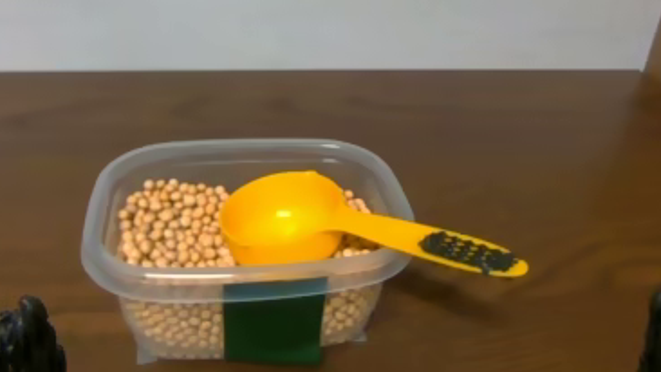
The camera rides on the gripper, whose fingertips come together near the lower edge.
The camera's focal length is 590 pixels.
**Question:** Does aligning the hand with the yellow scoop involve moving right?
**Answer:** Nope

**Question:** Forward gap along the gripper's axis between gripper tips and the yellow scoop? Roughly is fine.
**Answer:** About 186 mm

